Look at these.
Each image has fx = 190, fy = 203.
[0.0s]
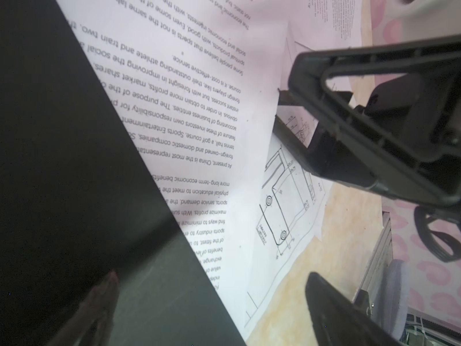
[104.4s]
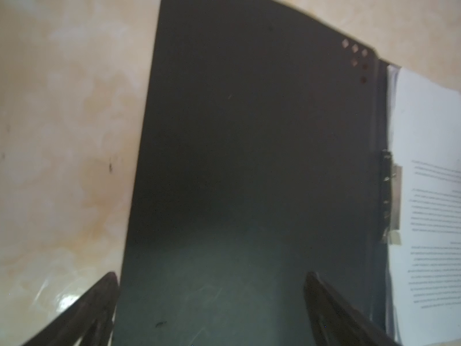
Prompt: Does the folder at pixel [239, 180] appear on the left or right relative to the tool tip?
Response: right

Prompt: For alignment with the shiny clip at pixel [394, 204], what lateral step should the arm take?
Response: right by 8.4 inches

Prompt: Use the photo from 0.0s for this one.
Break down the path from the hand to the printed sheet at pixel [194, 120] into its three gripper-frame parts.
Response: left by 0.3 inches, then up by 2.4 inches, then forward by 2.3 inches

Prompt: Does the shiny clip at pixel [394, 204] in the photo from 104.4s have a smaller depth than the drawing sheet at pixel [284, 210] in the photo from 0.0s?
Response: nope

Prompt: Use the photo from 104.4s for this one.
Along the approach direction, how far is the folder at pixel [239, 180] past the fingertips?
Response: around 3.1 inches

